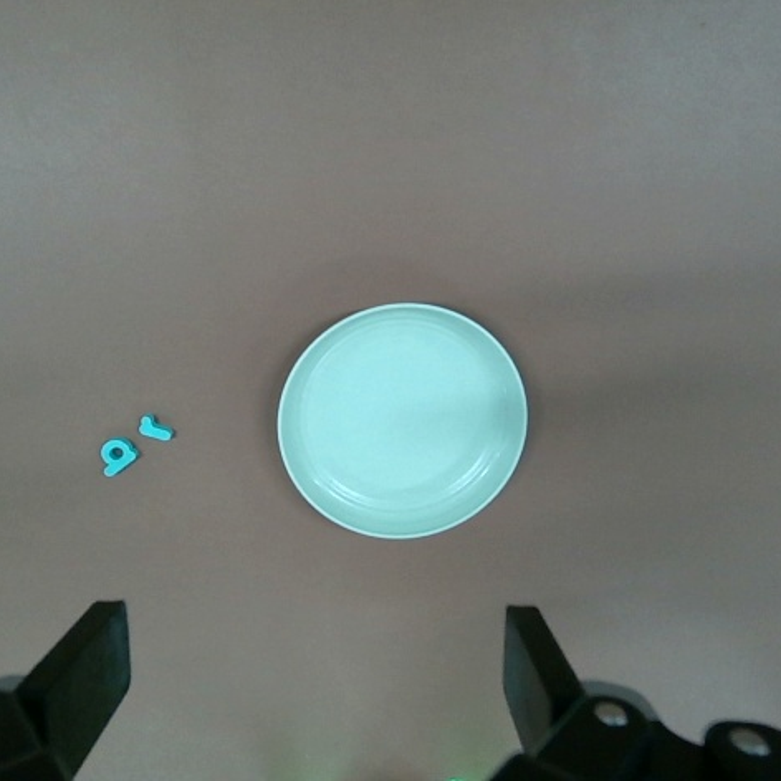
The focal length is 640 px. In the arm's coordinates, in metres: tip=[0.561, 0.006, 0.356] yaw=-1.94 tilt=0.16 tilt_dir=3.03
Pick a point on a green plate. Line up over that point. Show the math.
Green plate: pixel (402, 419)
Going straight down, the gripper lands at: (327, 347)
Offset right in the picture: about 0.059 m
Offset up in the picture: about -0.065 m
Picture right, in the arm's axes = (cos(yaw), sin(yaw)) = (cos(-1.94), sin(-1.94)) = (-0.361, -0.933)
Picture up, in the arm's axes = (-sin(yaw), cos(yaw)) = (0.933, -0.361)
Move = offset right * picture right + offset up * picture up = 0.059 * (-0.361, -0.933) + (-0.065) * (0.933, -0.361) = (-0.082, -0.032) m
Goal = tip + move = (0.561, 0.006) + (-0.082, -0.032) = (0.479, -0.026) m
Length of the move = sqrt((-0.082)^2 + (-0.032)^2) = 0.088 m
Lined up to begin with (within 0.02 m)? 0.088 >= 0.02, so no
